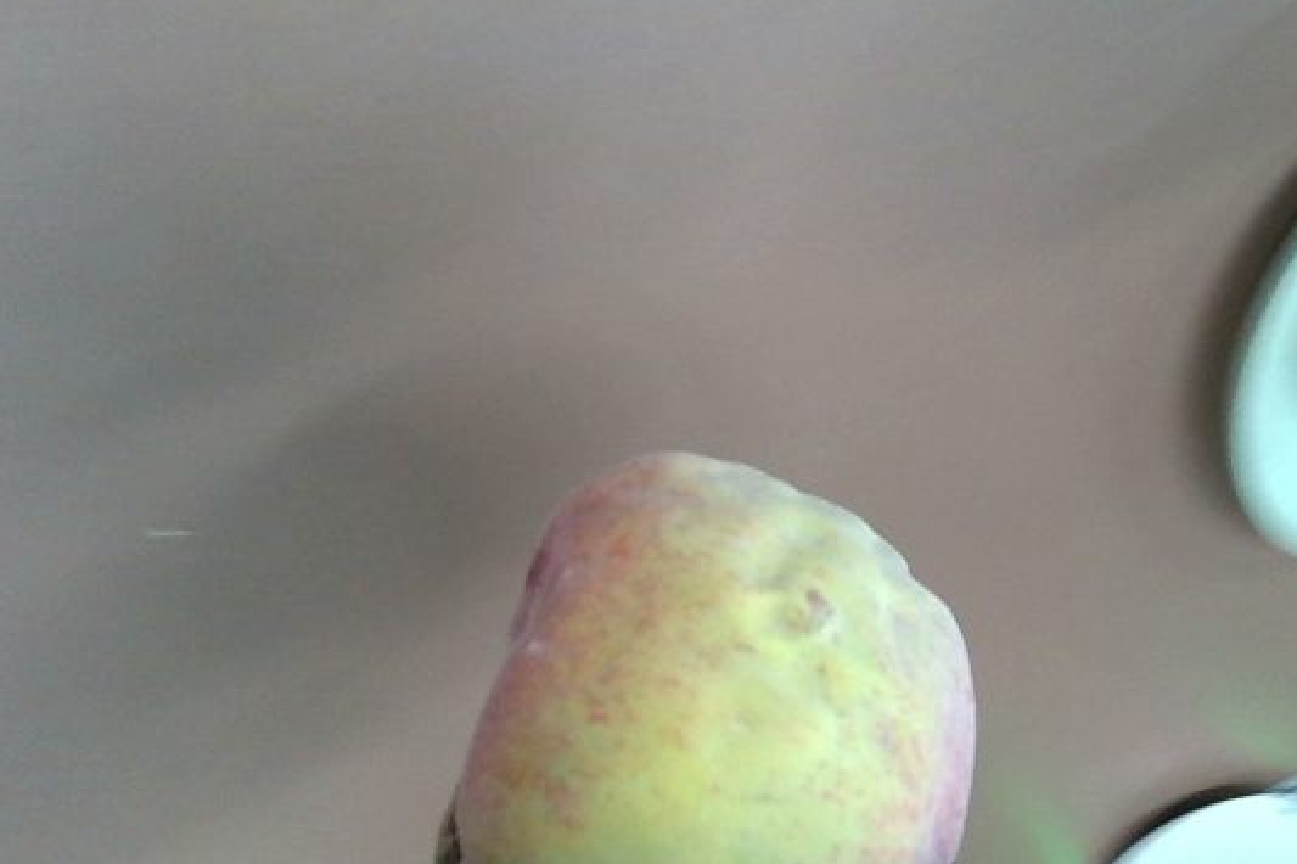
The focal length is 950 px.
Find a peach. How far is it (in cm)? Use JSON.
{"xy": [714, 794], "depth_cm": 10.1}
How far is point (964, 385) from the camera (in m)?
0.359
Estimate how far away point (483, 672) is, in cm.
38.0
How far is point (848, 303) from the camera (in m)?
0.329
